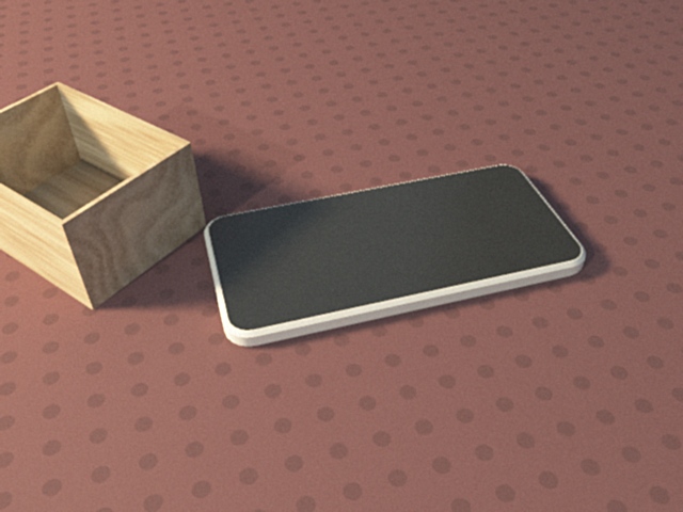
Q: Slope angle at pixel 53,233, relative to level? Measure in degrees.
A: 90
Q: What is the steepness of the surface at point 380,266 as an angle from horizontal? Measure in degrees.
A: 0
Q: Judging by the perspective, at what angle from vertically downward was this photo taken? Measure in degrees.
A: 47
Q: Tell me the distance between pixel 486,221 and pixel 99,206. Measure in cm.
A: 15.8
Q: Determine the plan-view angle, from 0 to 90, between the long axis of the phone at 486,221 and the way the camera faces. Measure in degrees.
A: 75
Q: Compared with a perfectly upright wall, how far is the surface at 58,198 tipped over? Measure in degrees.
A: 90
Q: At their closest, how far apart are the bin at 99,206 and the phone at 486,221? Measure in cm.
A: 0.6
